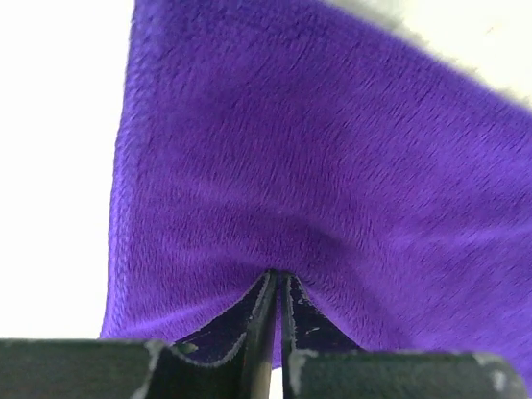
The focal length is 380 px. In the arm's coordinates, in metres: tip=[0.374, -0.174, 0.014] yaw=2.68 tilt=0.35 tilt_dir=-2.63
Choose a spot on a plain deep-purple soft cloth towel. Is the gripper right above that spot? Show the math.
Plain deep-purple soft cloth towel: at (291, 139)
Going straight down, the gripper lands at: (276, 268)
Offset right in the image: about 0.006 m
Offset up in the image: about 0.055 m
Image right, in the arm's axes = (cos(yaw), sin(yaw)) = (cos(2.68), sin(2.68)) = (-0.895, 0.445)
Image up, in the arm's axes = (-sin(yaw), cos(yaw)) = (-0.445, -0.895)
Move = offset right * image right + offset up * image up = 0.006 * (-0.895, 0.445) + 0.055 * (-0.445, -0.895) = (-0.030, -0.047) m
Goal = tip + move = (0.374, -0.174) + (-0.030, -0.047) = (0.344, -0.221) m
Length of the move = sqrt((-0.030)^2 + (-0.047)^2) = 0.056 m
Lined up (within 0.02 m)? 0.056 >= 0.02, so no
